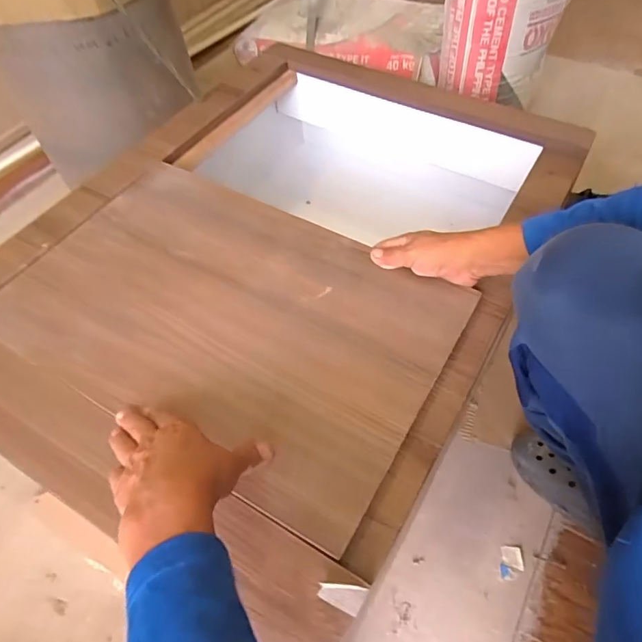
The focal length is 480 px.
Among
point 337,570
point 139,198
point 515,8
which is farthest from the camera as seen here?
point 515,8

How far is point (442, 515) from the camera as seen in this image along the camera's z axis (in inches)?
26.20

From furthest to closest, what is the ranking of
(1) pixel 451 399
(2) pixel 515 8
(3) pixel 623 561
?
1. (2) pixel 515 8
2. (1) pixel 451 399
3. (3) pixel 623 561

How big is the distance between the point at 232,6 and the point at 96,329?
51.14 inches

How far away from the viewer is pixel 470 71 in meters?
0.95

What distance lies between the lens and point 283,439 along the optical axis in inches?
19.02

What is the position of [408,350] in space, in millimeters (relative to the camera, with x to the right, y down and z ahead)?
(101, 32, 530)

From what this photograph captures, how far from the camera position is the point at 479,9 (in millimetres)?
874

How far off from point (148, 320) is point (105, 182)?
0.27m

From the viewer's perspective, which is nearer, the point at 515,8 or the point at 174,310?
the point at 174,310

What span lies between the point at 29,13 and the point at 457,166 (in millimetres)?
709

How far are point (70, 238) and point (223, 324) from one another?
26.5 centimetres

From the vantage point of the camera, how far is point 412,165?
97.4 centimetres

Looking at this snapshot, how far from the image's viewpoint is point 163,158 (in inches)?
29.68

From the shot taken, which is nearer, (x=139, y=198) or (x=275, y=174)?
(x=139, y=198)

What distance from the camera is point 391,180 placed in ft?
3.44

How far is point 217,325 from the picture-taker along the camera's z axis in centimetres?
56.6

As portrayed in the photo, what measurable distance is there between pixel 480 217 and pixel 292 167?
0.45m

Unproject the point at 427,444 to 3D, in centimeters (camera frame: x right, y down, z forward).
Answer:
(11.2, 12.6, 48.5)

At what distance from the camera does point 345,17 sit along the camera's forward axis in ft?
3.84

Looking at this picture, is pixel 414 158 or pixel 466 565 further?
pixel 414 158

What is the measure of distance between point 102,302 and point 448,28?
2.723ft

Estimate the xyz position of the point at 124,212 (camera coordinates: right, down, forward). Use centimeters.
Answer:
(-26.7, -15.2, 68.8)
